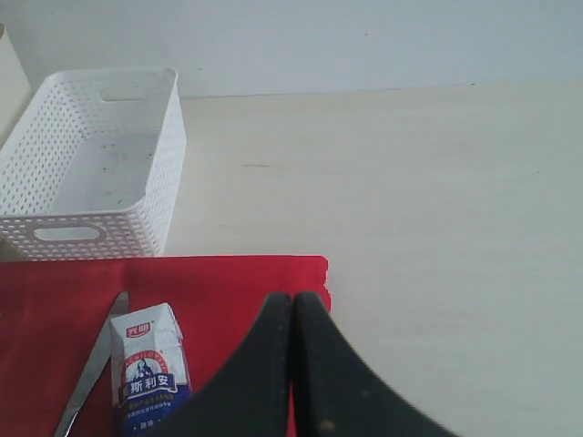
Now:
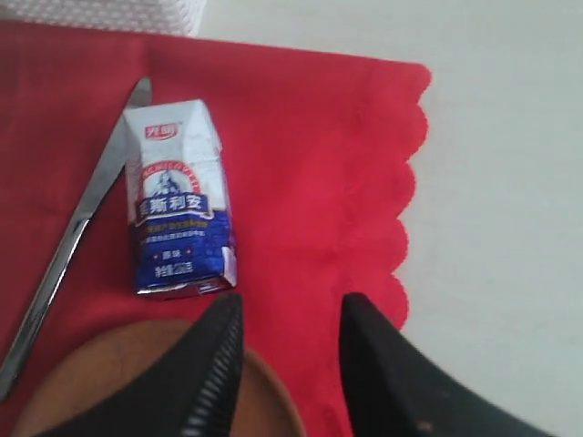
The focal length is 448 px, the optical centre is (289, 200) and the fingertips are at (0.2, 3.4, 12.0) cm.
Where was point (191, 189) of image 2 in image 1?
[161, 371]
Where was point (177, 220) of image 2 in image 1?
[150, 396]
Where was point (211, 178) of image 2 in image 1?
[176, 361]
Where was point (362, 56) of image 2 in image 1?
[281, 255]
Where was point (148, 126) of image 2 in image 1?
[128, 327]
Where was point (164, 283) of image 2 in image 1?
out of view
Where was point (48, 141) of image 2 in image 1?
[46, 352]
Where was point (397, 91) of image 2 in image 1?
[307, 276]
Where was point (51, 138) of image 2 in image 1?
[48, 350]
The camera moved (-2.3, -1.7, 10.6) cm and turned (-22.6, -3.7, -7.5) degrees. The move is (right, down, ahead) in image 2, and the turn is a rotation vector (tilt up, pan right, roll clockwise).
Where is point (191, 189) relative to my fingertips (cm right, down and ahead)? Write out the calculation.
Match in image 1: (161, 371)
Lens distortion: small, but the parallax is too slight for a reliable depth
Depth ~ 22.7 cm
Right of the camera = (x - centre x) * depth / focal length = (191 - 289) * 22.7 / 448 = -5.0 cm
Down from the camera = (y - centre y) * depth / focal length = (189 - 200) * 22.7 / 448 = -0.6 cm
Offset = (right, down, depth) - fingertips = (-5.0, -0.6, 22.7) - (0.2, 3.4, 12.0) = (-5.2, -4.0, 10.7) cm
Between the fingers? no
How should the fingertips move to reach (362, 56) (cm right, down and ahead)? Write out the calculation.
Match in image 1: (281, 255)
Lens distortion: small
Corrected for the turn = (281, 255) rotated by (22.6, 3.7, 7.5) degrees = (315, 76)
Disparity in x = 315 - 362 = -47 px
Pixels from centre = 315 - 289 = 26 px
Depth = (focal length * move right - pixels from centre * move ahead) / disparity = (448 * (-2.3) - 26 * 10.6) / (-47) = (-1030.4 - 275.6) / (-47) = -1306 / (-47) = 27.8 cm
Right of the camera = (x - centre x) * depth / focal length = (362 - 289) * 27.8 / 448 = 4.5 cm
Down from the camera = (y - centre y) * depth / focal length = (56 - 200) * 27.8 / 448 = -8.9 cm
Offset = (right, down, depth) - fingertips = (4.5, -8.9, 27.8) - (0.2, 3.4, 12.0) = (4.3, -12.3, 15.8) cm
Between the fingers? no
